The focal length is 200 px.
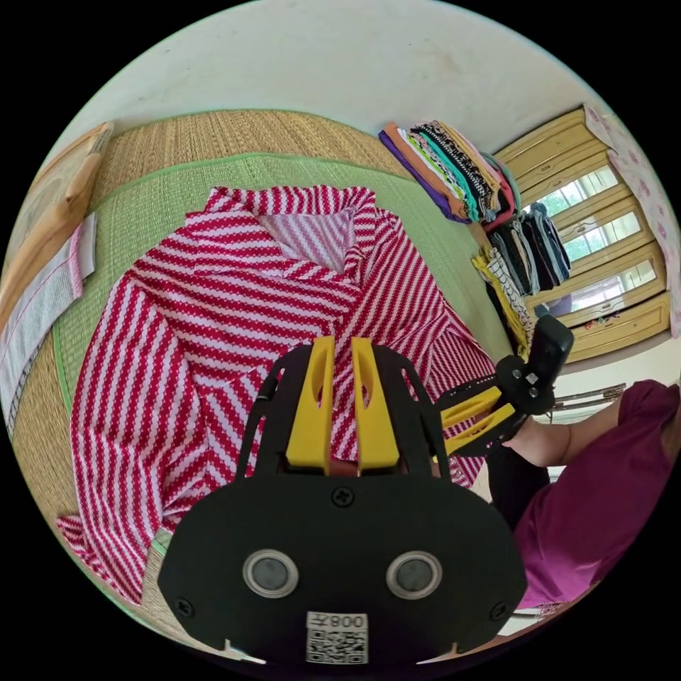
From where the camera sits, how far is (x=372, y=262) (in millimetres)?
398

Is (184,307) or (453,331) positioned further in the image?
(453,331)

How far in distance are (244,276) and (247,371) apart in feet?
0.447

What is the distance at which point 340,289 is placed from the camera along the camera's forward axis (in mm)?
328

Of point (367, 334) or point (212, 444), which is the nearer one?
point (212, 444)

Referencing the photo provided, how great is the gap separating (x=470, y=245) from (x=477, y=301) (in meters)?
0.423

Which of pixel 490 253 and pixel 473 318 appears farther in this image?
pixel 490 253

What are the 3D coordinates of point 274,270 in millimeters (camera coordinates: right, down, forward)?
(-103, -116, 281)

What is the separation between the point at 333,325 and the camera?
31.1 centimetres

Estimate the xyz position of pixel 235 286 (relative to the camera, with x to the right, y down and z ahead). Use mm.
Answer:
(-150, -84, 249)

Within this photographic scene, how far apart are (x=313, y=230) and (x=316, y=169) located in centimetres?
25.3

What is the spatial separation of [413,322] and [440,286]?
25.6 cm

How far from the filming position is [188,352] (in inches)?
7.97

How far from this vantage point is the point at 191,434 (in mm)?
185

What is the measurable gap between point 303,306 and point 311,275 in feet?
0.173

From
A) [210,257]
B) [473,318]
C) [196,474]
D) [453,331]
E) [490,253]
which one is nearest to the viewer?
[196,474]

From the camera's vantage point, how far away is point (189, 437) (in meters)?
0.183

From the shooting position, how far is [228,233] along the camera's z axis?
0.753ft

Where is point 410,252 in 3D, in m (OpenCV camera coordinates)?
(0.174, -0.243, 0.462)

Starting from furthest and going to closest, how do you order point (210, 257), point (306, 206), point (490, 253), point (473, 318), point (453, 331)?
point (490, 253)
point (473, 318)
point (453, 331)
point (306, 206)
point (210, 257)

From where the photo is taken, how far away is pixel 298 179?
357 millimetres

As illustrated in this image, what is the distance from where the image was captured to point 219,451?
19.5 centimetres

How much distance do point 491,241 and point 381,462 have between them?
1.942 metres
